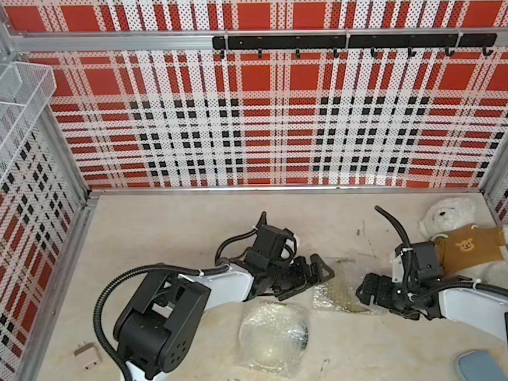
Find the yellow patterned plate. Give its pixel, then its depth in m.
(343, 295), 0.987 m
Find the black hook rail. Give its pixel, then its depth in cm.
(449, 41), 90.3 cm
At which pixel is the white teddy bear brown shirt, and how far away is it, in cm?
(466, 248), 99.6 cm
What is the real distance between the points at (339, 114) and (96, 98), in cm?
60.4
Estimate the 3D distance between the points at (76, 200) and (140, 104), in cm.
37.2
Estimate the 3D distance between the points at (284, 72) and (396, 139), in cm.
37.2
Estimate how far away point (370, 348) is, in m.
0.936
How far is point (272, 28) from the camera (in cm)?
91.3
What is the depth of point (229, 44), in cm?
89.9
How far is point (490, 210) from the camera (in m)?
1.229
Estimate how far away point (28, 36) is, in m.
0.902
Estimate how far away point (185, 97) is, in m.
1.052
